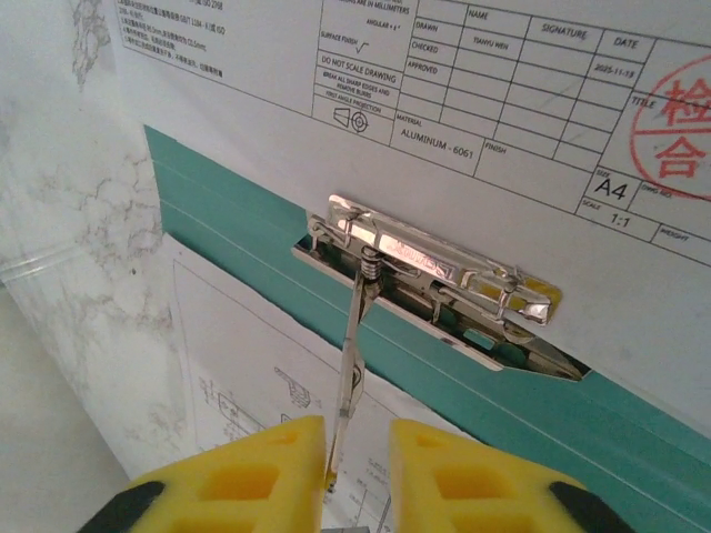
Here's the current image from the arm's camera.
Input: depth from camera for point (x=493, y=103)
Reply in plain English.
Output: The camera's distance to point (x=493, y=103) comes out to 10.0 centimetres.
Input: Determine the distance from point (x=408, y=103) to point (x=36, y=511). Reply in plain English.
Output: Measured point to point, point (x=408, y=103) and point (x=36, y=511) are 78.6 centimetres apart.
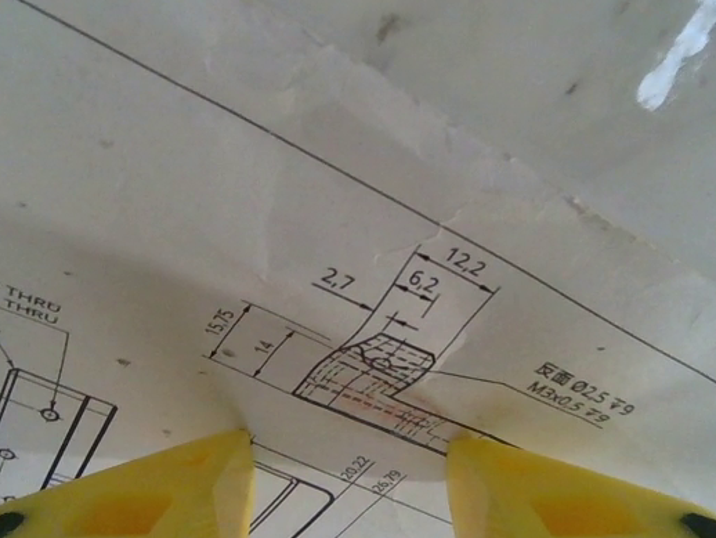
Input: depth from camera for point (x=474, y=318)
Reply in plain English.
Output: The camera's distance to point (x=474, y=318) comes out to 7.6 centimetres.
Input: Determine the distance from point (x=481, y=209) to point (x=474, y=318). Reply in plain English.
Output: Measured point to point, point (x=481, y=209) and point (x=474, y=318) are 1.7 centimetres apart.
